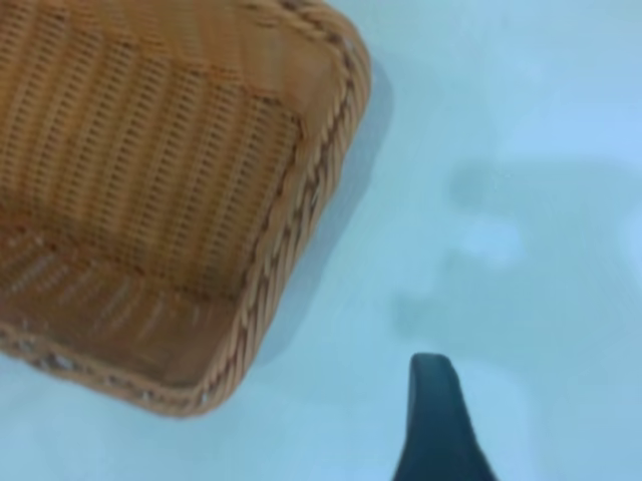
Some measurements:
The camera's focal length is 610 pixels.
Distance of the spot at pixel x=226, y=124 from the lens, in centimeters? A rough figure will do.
About 35 cm
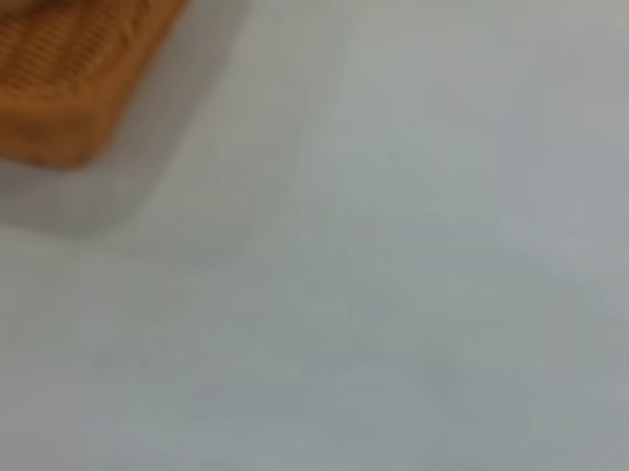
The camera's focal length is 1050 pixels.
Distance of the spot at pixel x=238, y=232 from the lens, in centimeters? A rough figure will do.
About 52 cm
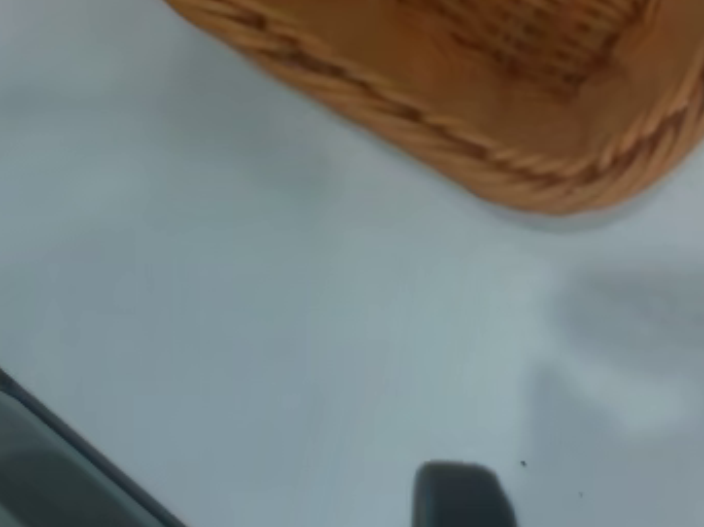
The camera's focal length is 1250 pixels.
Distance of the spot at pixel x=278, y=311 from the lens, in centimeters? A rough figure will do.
About 41 cm
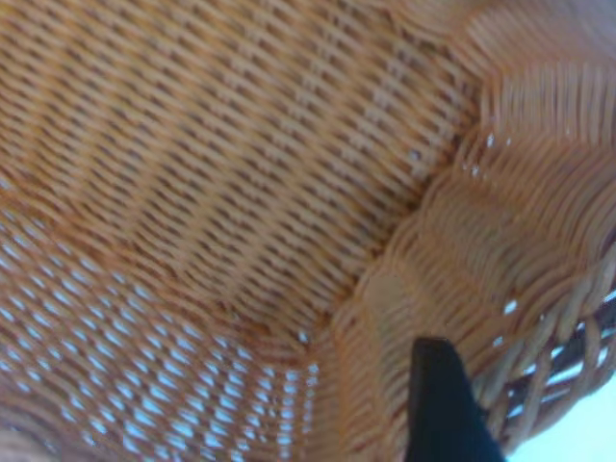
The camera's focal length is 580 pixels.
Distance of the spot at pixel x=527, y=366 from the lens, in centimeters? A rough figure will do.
About 12 cm
